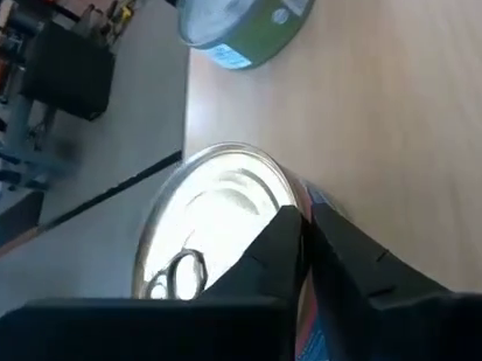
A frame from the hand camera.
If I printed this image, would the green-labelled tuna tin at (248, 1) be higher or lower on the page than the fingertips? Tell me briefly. In the image, the green-labelled tuna tin at (248, 1) appears higher than the fingertips.
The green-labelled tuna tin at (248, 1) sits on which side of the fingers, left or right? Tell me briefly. Left!
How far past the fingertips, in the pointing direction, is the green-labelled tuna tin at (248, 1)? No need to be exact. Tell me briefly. The green-labelled tuna tin at (248, 1) is 4 in ahead.
